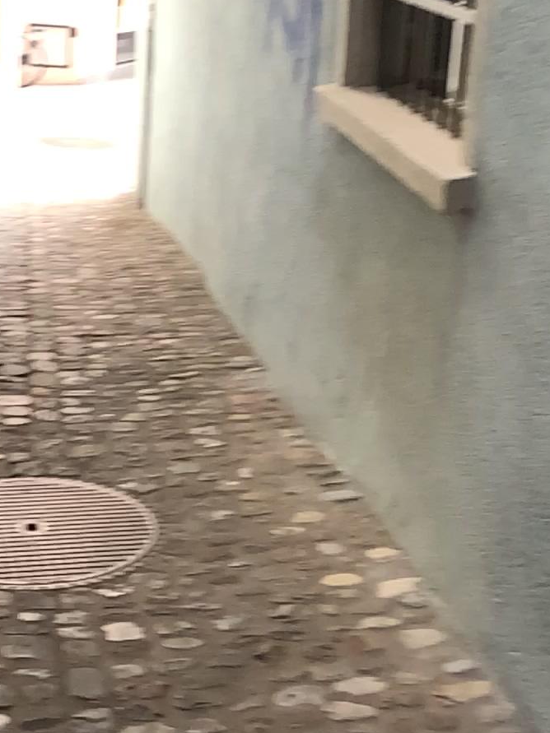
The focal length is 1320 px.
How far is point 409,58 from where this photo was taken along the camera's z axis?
394cm

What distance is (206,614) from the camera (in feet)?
10.3

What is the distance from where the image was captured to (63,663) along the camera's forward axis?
2902 millimetres

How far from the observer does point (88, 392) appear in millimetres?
4682

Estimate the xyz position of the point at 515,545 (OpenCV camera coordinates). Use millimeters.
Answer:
(491, 366, 2774)

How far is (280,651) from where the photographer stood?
9.83 ft

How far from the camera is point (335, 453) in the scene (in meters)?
4.10

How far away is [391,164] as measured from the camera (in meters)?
3.16

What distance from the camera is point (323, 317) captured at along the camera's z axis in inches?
166

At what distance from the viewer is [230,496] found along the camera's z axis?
12.6 ft

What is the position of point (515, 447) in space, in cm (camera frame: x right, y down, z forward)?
(50, 17, 280)
